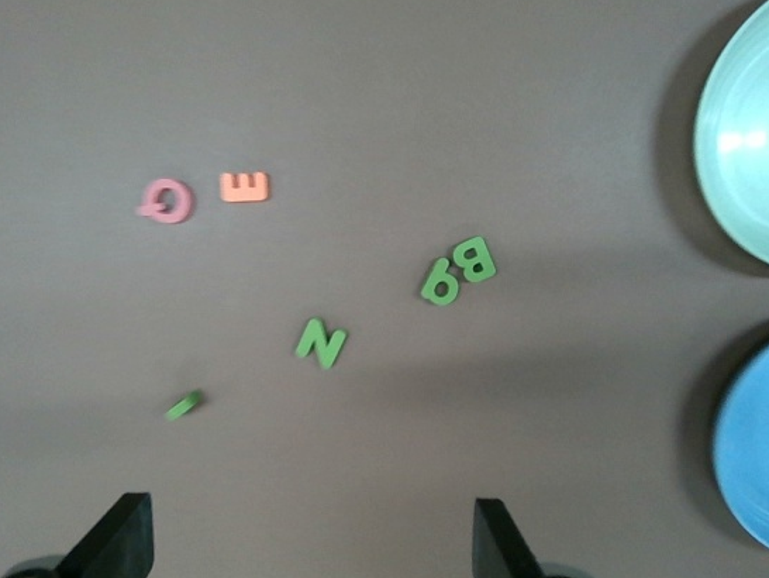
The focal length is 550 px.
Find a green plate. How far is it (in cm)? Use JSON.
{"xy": [754, 130], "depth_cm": 38.1}
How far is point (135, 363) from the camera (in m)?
0.427
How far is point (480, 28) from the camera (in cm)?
38.1
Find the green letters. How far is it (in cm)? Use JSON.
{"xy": [323, 344], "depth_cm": 41.4}
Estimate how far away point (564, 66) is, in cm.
38.3
